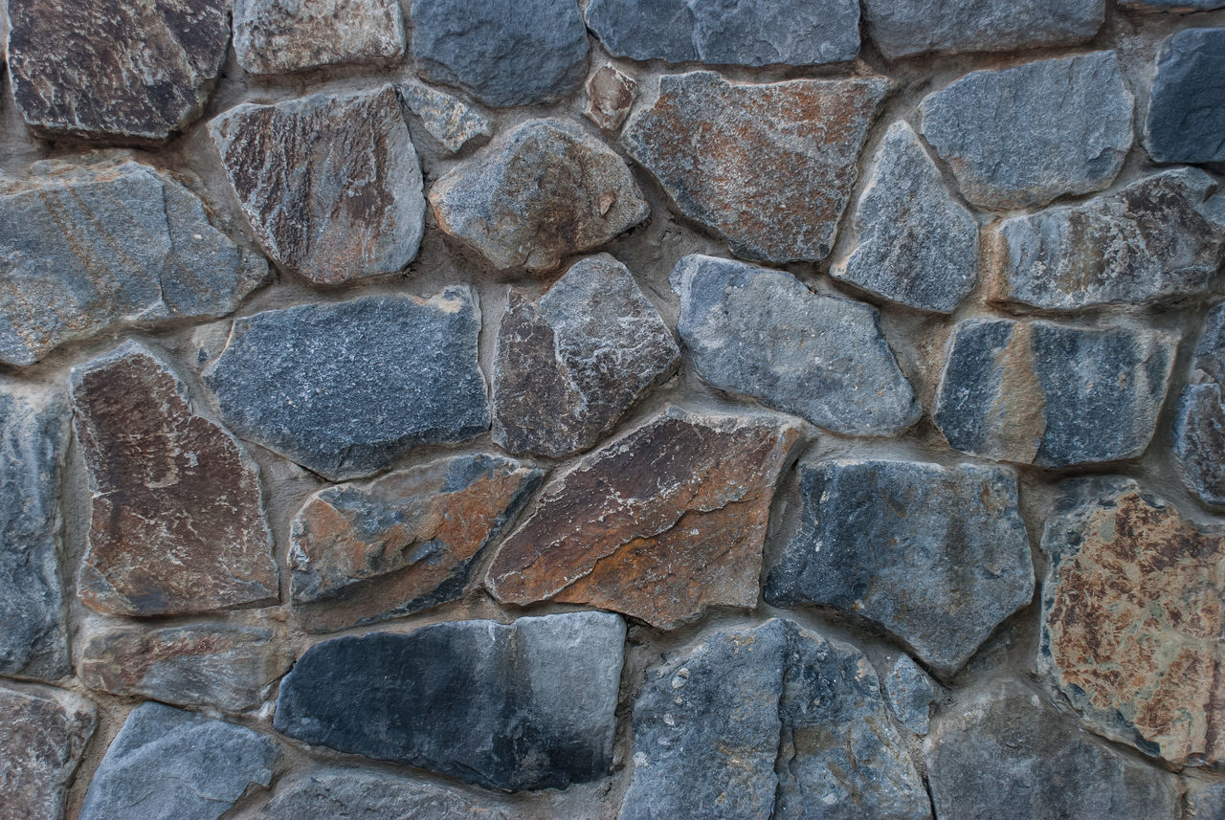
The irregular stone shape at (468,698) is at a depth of 36.6 inches.
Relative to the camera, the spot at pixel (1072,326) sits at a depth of 35.9 inches.
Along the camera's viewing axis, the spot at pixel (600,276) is 37.2 inches out.
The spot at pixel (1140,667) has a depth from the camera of 35.8 inches.
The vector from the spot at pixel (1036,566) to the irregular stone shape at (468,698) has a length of 24.0 inches.
